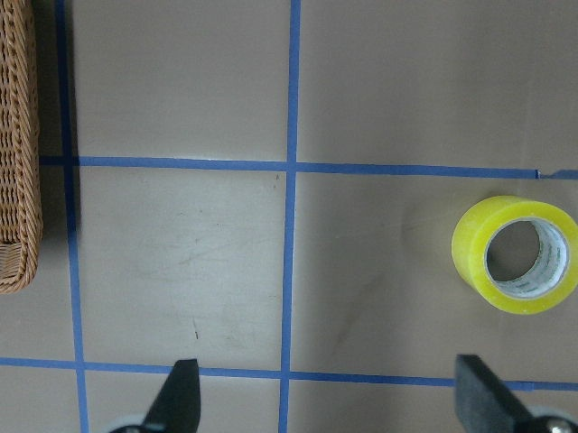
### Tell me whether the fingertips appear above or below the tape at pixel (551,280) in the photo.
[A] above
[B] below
[B]

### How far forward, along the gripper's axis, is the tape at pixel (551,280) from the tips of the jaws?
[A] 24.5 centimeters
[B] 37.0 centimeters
[A]

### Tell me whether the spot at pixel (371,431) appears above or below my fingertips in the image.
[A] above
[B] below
[B]

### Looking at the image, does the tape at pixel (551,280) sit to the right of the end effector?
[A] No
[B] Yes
[B]

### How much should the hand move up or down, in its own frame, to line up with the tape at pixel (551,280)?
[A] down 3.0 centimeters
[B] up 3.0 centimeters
[A]

